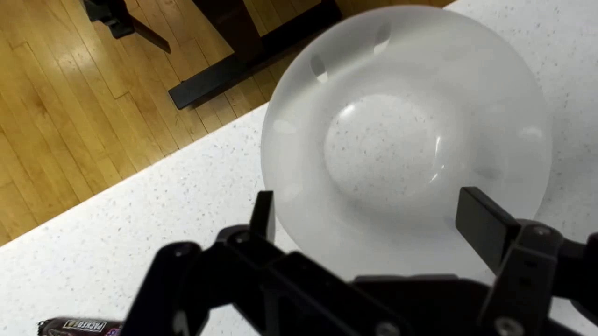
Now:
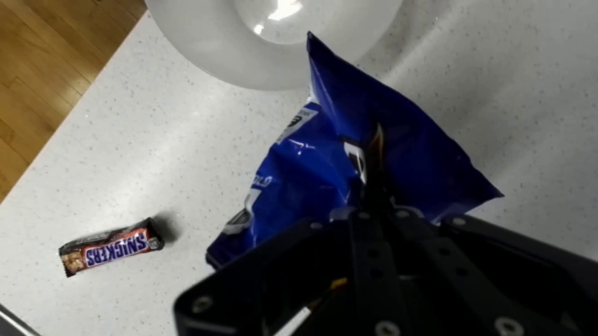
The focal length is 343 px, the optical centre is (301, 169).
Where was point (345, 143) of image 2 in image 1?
out of view
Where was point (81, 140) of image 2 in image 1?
[112, 217]
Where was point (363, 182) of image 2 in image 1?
moved
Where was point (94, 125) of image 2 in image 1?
[132, 207]
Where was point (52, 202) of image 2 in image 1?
[51, 269]
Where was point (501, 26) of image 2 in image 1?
hidden
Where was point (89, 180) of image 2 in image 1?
[104, 260]
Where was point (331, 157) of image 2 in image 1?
moved
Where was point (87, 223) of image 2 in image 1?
[81, 303]
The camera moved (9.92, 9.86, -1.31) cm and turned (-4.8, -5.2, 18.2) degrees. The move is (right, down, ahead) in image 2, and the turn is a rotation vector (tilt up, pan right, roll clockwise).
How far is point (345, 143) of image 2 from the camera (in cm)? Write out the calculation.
Match in image 1: out of view, so can't triangulate
Depth ~ 15.5 cm
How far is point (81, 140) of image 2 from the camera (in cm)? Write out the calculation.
Match in image 1: (112, 217)
Lens distortion: small
Without the rotation = (112, 217) rotated by (4.8, 5.2, -18.2) degrees = (171, 236)
Disparity in y = 236 - 140 = 96 px
Pixels from centre = 236 - 169 = 67 px
Depth = (focal length * move down - pixels from centre * move ahead) / disparity = (343 * 9.86 - 67 * (-1.31)) / 96 = (3381.98 - (-87.77)) / 96 = 3469.75 / 96 = 36.1 cm
